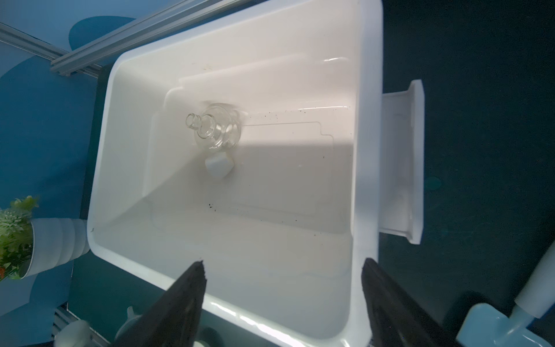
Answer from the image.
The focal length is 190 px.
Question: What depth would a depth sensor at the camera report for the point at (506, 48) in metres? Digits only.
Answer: 0.221

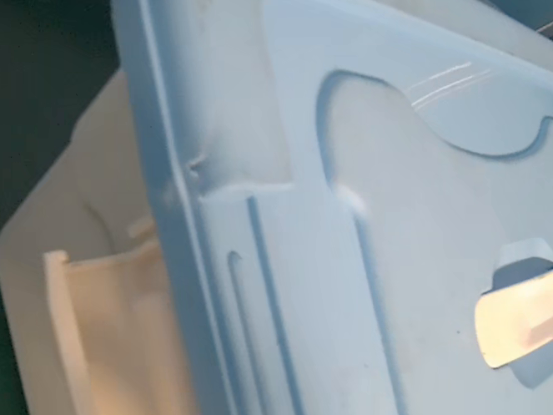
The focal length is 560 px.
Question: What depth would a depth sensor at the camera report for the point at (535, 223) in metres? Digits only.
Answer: 0.244

